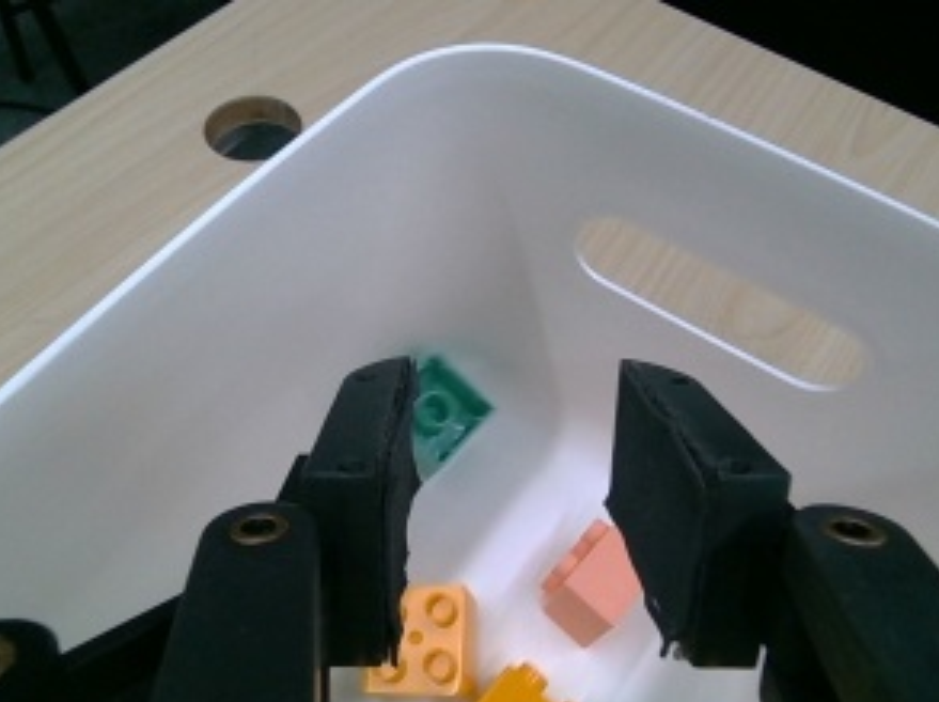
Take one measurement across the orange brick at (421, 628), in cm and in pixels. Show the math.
True size ≈ 3.0 cm
Edge pixels: (421, 588), (421, 693)
Size in the image = 693 - 588 = 105 px
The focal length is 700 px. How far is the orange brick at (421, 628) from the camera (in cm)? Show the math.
Distance = focal length × true size / size in the image = 700 × 3.0 / 105 = 20.0 cm
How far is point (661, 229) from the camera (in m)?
0.18
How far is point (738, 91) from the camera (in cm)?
40.4
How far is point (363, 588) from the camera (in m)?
0.08
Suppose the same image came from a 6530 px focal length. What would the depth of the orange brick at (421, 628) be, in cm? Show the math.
Distance = focal length × true size / size in the image = 6530 × 3.0 / 105 = 186.6 cm
